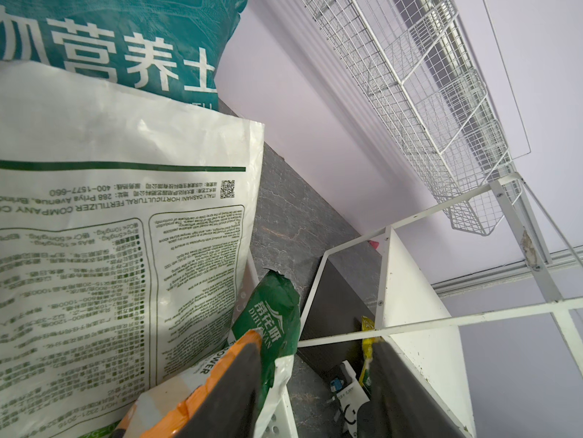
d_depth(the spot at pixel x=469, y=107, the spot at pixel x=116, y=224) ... 272 mm
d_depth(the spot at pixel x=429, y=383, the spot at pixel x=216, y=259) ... 111 mm
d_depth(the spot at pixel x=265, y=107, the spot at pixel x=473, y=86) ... 127 mm
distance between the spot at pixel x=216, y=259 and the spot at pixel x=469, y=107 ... 487 mm
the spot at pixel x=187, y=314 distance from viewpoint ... 199 mm
